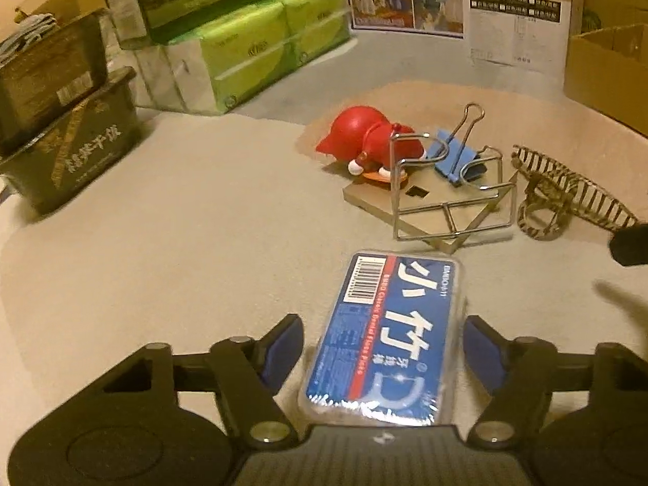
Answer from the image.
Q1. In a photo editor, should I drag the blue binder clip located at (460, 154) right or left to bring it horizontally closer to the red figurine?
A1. left

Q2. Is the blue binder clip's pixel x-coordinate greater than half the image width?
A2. yes

